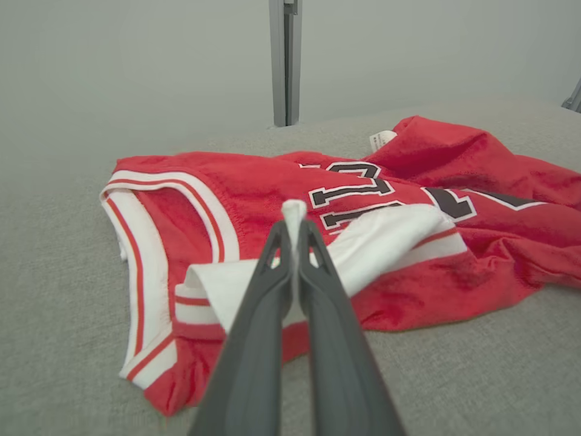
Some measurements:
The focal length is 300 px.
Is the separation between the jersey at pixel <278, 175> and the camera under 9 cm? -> no
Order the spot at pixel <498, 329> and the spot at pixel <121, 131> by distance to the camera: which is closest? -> the spot at pixel <498, 329>
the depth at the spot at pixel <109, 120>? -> approximately 58.3 cm
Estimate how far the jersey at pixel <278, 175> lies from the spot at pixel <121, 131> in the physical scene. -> approximately 52.9 cm
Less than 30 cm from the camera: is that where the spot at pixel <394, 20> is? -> no
